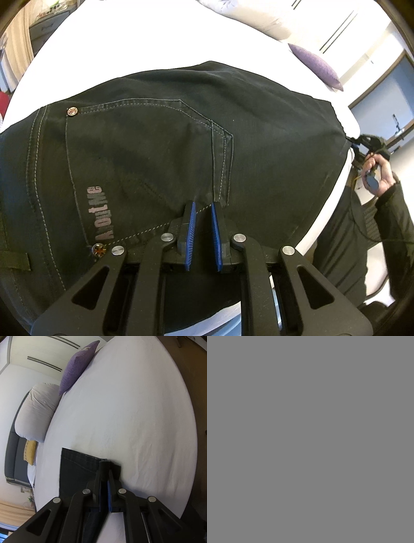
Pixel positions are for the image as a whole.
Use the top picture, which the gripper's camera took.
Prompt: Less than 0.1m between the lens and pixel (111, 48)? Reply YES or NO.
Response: NO

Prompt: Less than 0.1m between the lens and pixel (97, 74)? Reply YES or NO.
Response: NO

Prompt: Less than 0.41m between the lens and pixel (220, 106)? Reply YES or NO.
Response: YES

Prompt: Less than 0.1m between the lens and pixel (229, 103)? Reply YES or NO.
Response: NO

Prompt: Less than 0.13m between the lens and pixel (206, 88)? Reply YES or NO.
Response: NO

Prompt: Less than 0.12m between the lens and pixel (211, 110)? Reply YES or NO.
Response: NO

